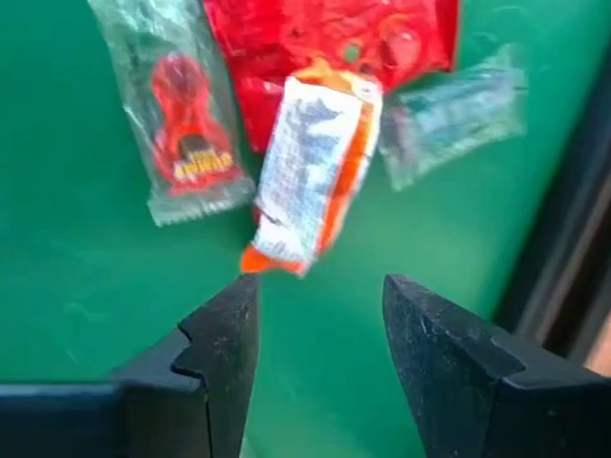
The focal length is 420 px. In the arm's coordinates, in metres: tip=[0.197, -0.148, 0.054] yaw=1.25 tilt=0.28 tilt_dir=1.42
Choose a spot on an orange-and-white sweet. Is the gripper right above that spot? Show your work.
Orange-and-white sweet: pixel (315, 167)
Spot straight below the gripper: (283, 234)
Error right in the image ≈ 0.010 m
Error up in the image ≈ 0.026 m
Image right, in the arm's axes = (cos(yaw), sin(yaw)) = (cos(1.25), sin(1.25)) = (0.315, 0.949)
Image up, in the arm's axes = (-sin(yaw), cos(yaw)) = (-0.949, 0.315)
Move = error right · image right + error up · image up = 0.010 · (0.315, 0.949) + 0.026 · (-0.949, 0.315) = (-0.022, 0.018) m
New position = tip + move = (0.197, -0.148) + (-0.022, 0.018) = (0.175, -0.130) m
Distance to move = √((-0.022)² + 0.018²) = 0.028 m
Lined up (within 0.02 m)? 0.028 ≥ 0.02, so no
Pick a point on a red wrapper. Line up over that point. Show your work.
Red wrapper: pixel (321, 40)
Spot straight below the gripper: (283, 234)
Error right in the image ≈ 0.014 m
Error up in the image ≈ 0.068 m
Image right, in the arm's axes = (cos(yaw), sin(yaw)) = (cos(1.25), sin(1.25)) = (0.315, 0.949)
Image up, in the arm's axes = (-sin(yaw), cos(yaw)) = (-0.949, 0.315)
Move = error right · image right + error up · image up = 0.014 · (0.315, 0.949) + 0.068 · (-0.949, 0.315) = (-0.060, 0.035) m
New position = tip + move = (0.197, -0.148) + (-0.060, 0.035) = (0.137, -0.113) m
Distance to move = √((-0.060)² + 0.035²) = 0.069 m
Lined up before the move (within 0.02 m)? 0.069 ≥ 0.02, so no
